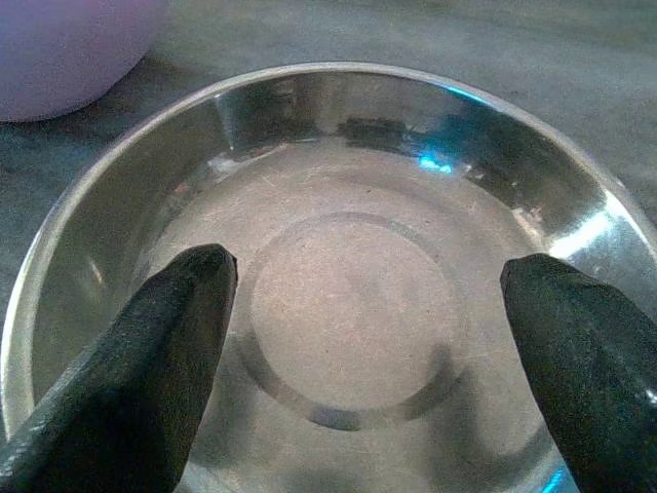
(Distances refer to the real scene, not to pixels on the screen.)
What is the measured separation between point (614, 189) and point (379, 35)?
131 mm

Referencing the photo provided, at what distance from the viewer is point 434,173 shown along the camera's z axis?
0.523ft

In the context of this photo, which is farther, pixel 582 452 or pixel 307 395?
pixel 307 395

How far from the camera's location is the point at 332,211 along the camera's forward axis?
0.15 meters

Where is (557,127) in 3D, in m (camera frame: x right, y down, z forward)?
(0.097, -0.047, 0.171)

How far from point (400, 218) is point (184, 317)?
3.93 inches

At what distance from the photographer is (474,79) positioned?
0.19 meters

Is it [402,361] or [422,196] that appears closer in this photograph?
[402,361]

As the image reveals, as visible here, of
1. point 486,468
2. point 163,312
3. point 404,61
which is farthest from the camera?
point 404,61

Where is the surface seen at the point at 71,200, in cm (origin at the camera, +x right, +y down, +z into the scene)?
(-7.2, -1.1, 11.6)

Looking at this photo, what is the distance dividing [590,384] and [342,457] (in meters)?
0.07

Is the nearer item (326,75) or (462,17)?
(326,75)

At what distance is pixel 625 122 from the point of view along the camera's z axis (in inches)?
6.90

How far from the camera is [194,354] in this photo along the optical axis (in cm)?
7.2

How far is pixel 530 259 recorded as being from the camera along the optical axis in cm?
9.2

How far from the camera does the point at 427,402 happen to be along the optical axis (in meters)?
0.12

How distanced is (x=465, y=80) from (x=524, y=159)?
0.194 ft

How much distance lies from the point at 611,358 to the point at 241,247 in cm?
11.0

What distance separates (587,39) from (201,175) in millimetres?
203

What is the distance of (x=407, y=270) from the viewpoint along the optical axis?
140 millimetres

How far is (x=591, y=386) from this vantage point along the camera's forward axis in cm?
6.4

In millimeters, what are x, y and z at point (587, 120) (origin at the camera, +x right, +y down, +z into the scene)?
(112, -51, 175)

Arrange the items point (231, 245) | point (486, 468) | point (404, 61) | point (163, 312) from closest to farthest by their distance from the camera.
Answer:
point (163, 312) < point (486, 468) < point (231, 245) < point (404, 61)
